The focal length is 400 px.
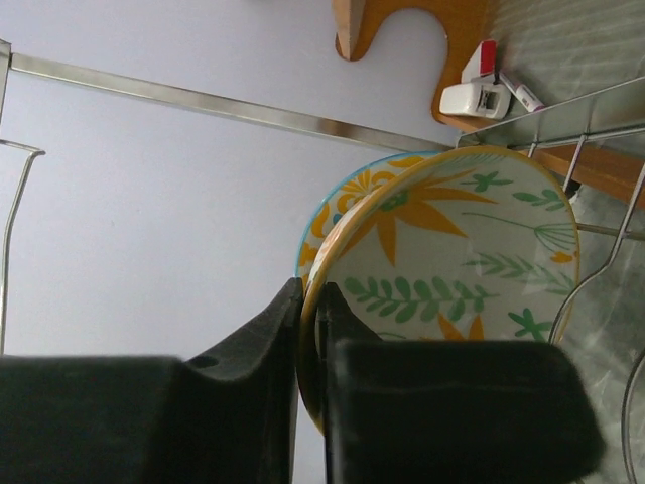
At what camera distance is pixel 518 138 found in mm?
205

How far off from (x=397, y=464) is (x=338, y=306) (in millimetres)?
88

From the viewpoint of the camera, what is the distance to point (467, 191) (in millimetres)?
162

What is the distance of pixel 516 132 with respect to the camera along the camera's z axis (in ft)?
0.651

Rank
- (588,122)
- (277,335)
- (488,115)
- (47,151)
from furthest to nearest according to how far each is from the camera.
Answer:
(47,151), (488,115), (588,122), (277,335)

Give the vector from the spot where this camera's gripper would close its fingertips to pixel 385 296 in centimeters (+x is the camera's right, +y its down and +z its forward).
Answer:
(2.8, 0.9, 2.8)

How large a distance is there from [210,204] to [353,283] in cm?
46.2

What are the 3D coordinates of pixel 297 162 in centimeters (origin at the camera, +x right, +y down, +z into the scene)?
(-4.5, -10.6, 55.5)

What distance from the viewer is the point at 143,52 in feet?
1.665

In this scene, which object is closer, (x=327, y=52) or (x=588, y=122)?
(x=588, y=122)

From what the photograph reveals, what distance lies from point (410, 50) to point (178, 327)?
565mm

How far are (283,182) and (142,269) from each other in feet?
0.927

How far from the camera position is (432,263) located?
17.9cm

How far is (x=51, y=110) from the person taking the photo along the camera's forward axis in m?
0.543

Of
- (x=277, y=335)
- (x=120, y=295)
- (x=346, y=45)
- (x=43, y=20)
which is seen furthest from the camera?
(x=120, y=295)

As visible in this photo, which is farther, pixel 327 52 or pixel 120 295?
pixel 120 295

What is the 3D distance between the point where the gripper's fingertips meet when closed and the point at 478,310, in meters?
0.081

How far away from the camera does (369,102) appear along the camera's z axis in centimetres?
51.7

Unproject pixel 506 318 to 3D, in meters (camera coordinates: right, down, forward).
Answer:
(0.081, 0.036, 0.181)

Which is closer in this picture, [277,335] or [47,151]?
[277,335]

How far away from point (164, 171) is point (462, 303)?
1.662 ft

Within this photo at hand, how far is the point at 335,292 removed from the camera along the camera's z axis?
0.132 metres

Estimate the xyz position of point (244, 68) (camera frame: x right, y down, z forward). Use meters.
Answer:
(-0.110, -0.220, 0.508)

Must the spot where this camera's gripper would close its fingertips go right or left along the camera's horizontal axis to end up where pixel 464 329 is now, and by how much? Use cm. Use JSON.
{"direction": "right", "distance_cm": 6.6}

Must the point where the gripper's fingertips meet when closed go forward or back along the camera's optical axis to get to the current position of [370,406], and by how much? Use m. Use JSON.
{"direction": "back", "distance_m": 0.117}

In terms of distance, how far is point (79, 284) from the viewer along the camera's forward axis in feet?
2.165

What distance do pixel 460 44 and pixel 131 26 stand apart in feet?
1.341
